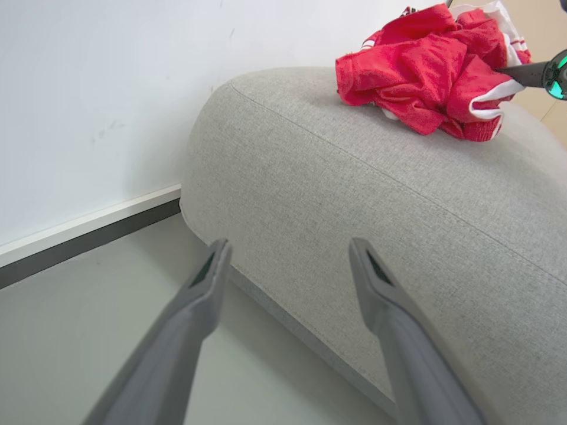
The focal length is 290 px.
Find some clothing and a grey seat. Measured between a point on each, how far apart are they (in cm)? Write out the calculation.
Clothing: at (420, 71), depth ~ 28.8 cm
Grey seat: at (312, 175), depth ~ 30.3 cm
Offset across the image ~ 14.9 cm
Depth offset = 30.3 - 28.8 = 1.5 cm
Total distance = sqrt(offset across the image**2 + depth offset**2) = sqrt(14.9**2 + 1.5**2) = 15.0 cm
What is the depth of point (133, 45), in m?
0.370
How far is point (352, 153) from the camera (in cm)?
29.6
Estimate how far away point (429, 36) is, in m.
0.307
